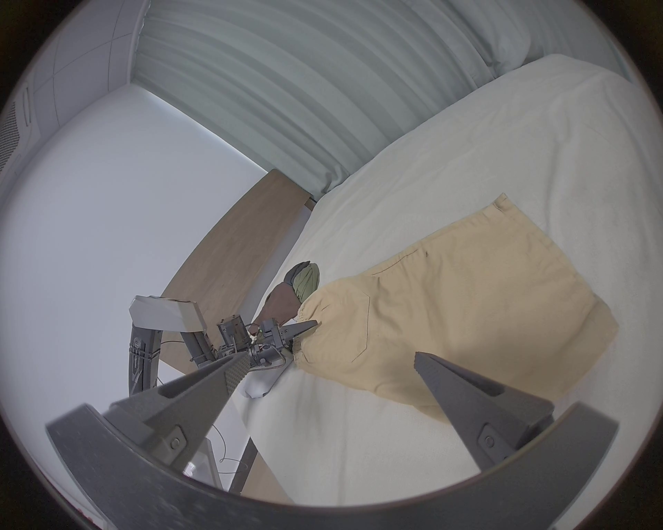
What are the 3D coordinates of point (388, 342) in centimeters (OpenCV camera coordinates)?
(7.9, 10.6, 23.0)

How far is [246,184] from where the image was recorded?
1.224 meters

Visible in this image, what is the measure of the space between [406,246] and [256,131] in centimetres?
138.0

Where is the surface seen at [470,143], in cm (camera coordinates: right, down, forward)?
(37.9, -33.3, 34.6)

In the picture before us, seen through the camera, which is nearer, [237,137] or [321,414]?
[321,414]

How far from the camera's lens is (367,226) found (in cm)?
52.9

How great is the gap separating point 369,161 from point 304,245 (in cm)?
74.0

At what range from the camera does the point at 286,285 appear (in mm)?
630

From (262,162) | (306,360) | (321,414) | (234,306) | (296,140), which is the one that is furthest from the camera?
(262,162)

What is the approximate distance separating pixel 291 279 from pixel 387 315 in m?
0.437

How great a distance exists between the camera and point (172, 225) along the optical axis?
0.857m

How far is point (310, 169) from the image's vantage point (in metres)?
1.248

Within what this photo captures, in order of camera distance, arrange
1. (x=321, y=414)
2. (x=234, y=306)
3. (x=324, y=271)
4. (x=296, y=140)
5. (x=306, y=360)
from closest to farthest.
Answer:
(x=321, y=414), (x=306, y=360), (x=324, y=271), (x=234, y=306), (x=296, y=140)

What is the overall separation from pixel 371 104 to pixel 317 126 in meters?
0.376

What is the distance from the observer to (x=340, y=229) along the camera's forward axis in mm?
687

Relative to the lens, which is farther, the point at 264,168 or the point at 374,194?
the point at 264,168

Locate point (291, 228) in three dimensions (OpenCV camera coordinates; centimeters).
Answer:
(-28.2, -27.1, 128.0)

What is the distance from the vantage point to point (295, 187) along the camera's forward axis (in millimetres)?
1388

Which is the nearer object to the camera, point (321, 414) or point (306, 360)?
point (321, 414)

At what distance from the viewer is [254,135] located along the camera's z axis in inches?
43.06

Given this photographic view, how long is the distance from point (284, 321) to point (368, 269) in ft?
0.972

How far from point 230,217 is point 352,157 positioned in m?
0.914

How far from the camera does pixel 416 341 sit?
0.720 feet
